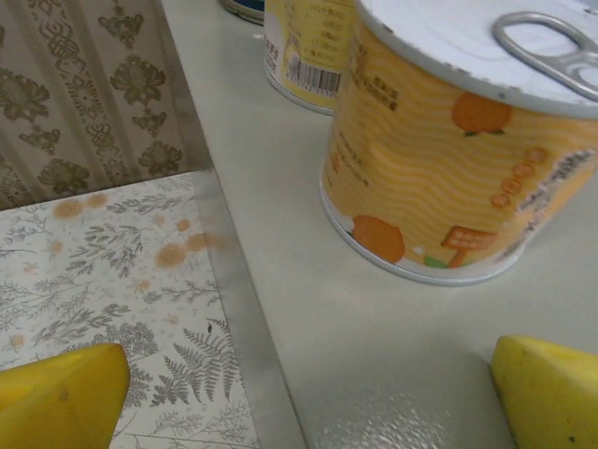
1. What's the approach-axis offset to the pull-tab tin near (x=563, y=67) from the fingertips?
0.7 cm
2. What about the plain-lidded tin near (x=460, y=147), within 2.6 cm of the jaw tips?
no
3. To grab the pull-tab tin near (x=563, y=67), do I steer left or right?
right
